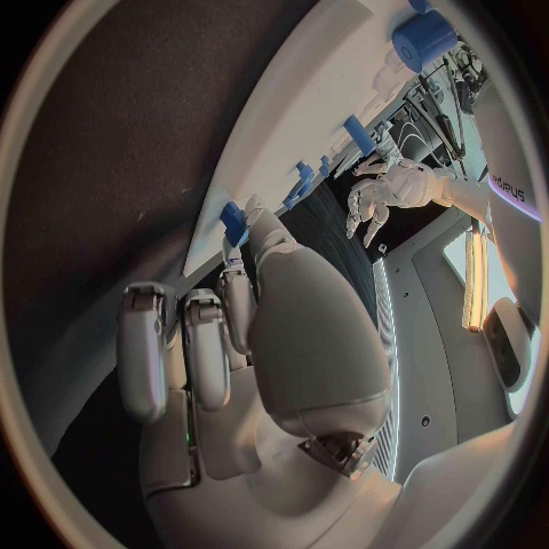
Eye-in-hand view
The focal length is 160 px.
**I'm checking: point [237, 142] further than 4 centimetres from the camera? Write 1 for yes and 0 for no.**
1

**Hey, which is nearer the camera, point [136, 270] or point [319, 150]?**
point [136, 270]

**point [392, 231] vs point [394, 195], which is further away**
point [392, 231]

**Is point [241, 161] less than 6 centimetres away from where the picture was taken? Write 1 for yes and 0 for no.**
0

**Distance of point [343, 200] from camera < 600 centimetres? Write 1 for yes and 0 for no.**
1

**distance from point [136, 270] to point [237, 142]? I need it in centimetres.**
9.6

